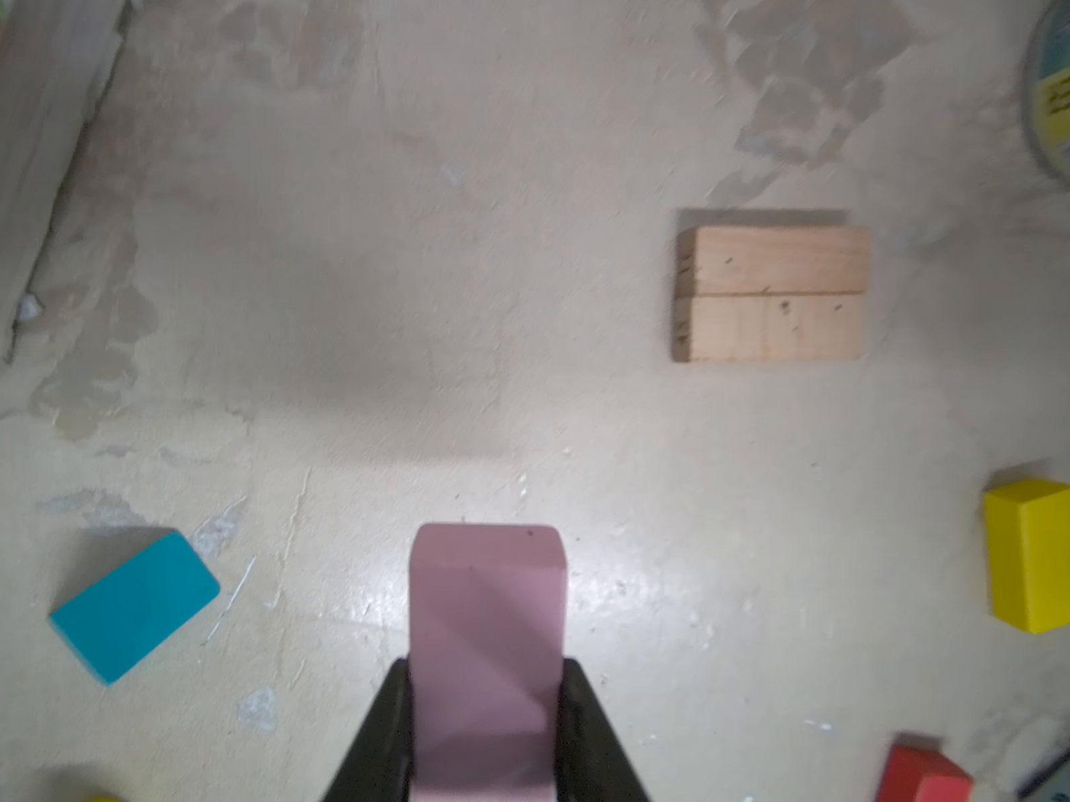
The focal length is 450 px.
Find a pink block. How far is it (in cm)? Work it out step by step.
Location: (490, 575)
Endpoints: (408, 662), (562, 664)
Span in the image = sqrt((562 - 408)**2 + (664 - 662)**2) = 154 px
Real span ~ 2.9 cm
Distance from the camera = focal length * real span / span in the image = 450 * 2.9 / 154 = 8.5 cm
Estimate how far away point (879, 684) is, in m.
0.215
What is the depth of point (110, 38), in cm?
15.3
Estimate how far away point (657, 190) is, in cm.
18.4
